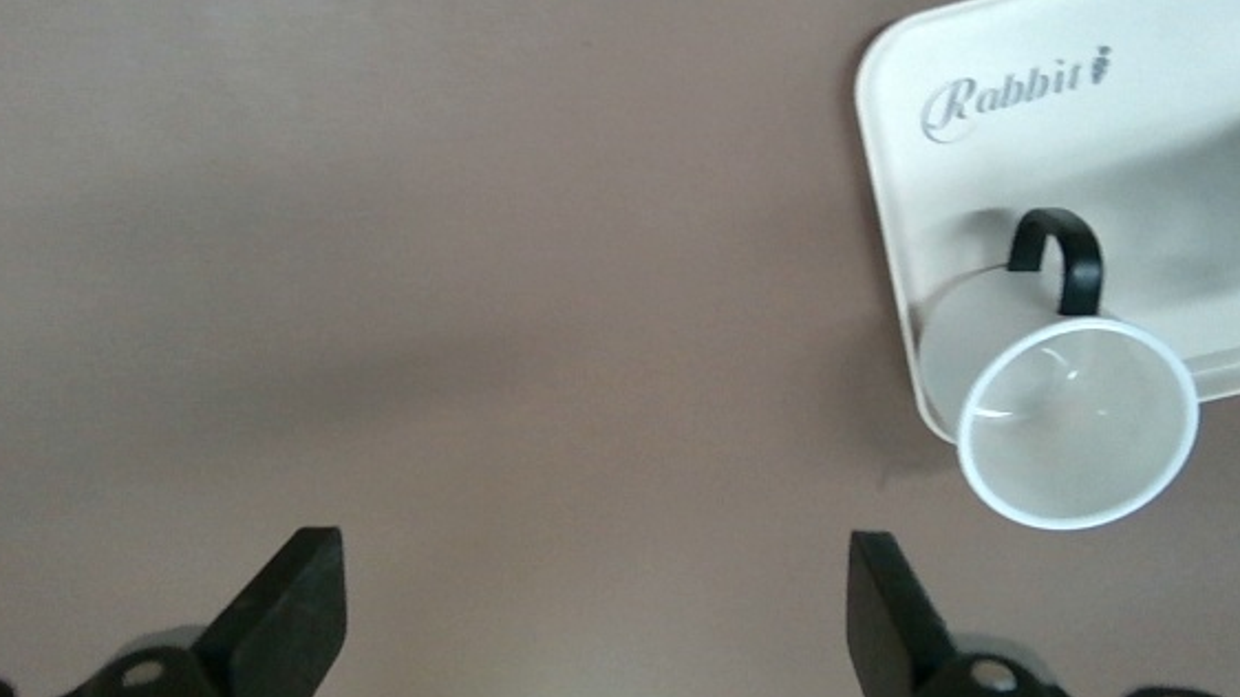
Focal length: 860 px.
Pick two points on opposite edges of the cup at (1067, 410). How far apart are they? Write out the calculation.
Real size ≈ 11.9 cm
Endpoints: (973, 275), (1136, 509)
Apparent size = √((1136 − 973)² + (509 − 275)²) = 285 px
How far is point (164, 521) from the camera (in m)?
0.475
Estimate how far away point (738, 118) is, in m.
0.398
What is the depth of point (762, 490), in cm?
45.7
